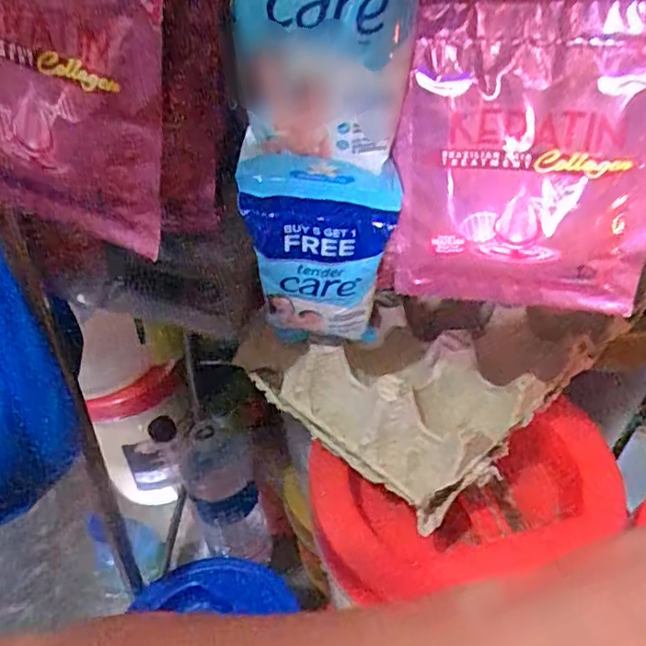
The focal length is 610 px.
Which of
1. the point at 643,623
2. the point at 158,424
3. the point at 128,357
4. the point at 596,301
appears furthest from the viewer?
the point at 158,424

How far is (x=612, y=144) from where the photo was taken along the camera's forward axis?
183 mm

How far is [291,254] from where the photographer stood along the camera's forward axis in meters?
0.245

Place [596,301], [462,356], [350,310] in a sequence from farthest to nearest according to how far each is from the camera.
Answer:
1. [462,356]
2. [350,310]
3. [596,301]

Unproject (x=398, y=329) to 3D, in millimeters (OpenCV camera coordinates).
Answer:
(42, 4, 339)

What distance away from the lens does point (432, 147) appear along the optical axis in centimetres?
19.8

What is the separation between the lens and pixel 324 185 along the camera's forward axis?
0.683 feet

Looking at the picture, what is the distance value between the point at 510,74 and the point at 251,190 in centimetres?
9.3

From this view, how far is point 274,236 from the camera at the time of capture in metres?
0.241

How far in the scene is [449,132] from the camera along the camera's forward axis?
0.194 meters

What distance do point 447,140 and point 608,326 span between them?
214 millimetres

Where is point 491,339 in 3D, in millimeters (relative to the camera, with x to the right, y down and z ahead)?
(95, 9, 342)

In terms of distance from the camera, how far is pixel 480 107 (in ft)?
0.617

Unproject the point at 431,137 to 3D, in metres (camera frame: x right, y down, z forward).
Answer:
(0.035, -0.059, 0.196)

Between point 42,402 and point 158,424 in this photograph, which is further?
point 158,424

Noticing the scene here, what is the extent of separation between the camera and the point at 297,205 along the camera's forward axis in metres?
0.223

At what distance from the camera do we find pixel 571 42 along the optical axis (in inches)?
6.70

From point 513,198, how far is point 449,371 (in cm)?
12.4

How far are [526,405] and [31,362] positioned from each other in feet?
0.938

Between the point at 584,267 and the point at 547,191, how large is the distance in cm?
3.3

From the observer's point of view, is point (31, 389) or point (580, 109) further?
point (31, 389)

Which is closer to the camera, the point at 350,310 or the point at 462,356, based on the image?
the point at 350,310
